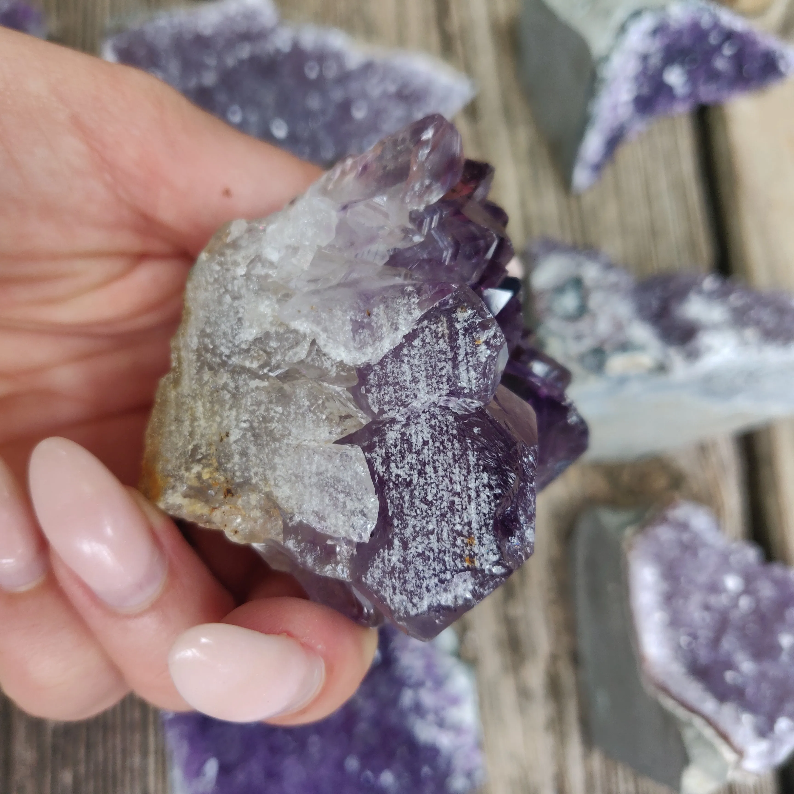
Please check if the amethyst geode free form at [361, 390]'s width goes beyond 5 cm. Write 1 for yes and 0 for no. 1
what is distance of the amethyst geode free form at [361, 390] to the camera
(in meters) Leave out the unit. 0.153
